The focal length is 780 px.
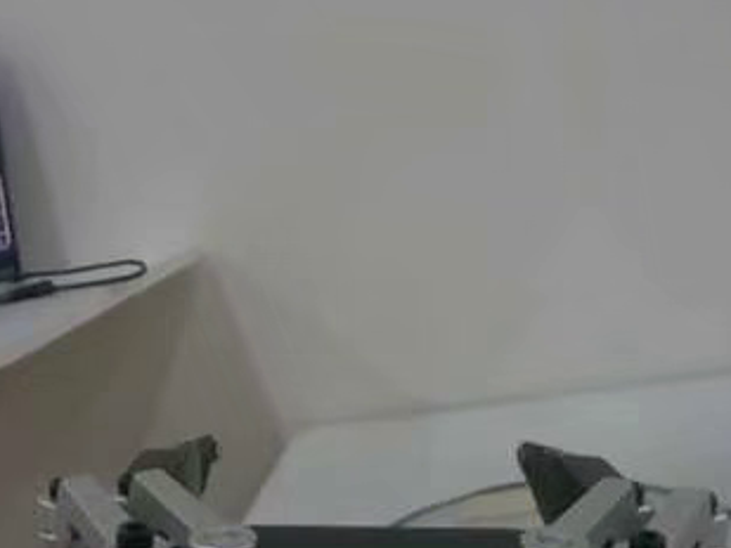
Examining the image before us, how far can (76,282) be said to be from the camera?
64.7 cm

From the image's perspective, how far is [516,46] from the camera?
2.313ft

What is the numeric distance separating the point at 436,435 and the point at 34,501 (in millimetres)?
488

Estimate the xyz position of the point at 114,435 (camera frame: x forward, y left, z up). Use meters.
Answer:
(0.848, 0.276, -0.178)

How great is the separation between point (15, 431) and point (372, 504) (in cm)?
48.4

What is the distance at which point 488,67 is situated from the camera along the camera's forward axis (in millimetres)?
713

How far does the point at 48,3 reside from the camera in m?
0.797

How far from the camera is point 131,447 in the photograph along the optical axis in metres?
0.846

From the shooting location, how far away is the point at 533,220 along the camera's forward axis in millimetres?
726

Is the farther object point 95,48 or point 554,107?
point 95,48

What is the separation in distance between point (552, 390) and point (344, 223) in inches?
10.02

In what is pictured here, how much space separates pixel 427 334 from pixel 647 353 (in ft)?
0.664

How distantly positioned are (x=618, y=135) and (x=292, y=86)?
1.005ft

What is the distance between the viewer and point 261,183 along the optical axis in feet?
2.544

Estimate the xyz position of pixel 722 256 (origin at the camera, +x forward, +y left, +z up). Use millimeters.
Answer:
(698, -314, 16)

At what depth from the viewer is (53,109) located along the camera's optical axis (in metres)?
0.814

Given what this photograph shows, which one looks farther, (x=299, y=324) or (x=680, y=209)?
(x=299, y=324)

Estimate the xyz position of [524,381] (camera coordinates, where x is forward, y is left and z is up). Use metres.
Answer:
(0.749, -0.150, -0.102)

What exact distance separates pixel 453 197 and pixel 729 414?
29.8 centimetres

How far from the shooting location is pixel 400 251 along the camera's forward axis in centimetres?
75.6
